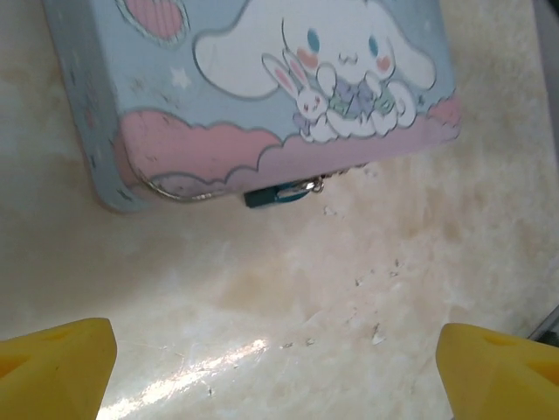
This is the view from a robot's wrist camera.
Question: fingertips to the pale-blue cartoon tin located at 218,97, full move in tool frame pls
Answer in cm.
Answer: 2 cm to the left, then 6 cm up, then 3 cm forward

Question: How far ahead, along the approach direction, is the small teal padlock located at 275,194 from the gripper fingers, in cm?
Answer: 9 cm

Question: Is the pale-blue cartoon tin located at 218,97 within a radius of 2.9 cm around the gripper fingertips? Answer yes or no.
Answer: no

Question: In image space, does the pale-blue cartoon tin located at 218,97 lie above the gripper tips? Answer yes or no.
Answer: yes

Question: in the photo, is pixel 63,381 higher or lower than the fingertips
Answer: lower

